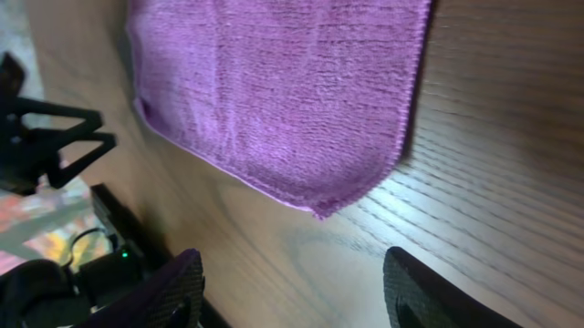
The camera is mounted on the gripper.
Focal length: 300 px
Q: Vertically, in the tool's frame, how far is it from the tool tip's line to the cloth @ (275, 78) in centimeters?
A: up 4.2
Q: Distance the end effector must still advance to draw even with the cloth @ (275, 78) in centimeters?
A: 11.8
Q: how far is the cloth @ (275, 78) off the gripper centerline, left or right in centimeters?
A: left 1.0
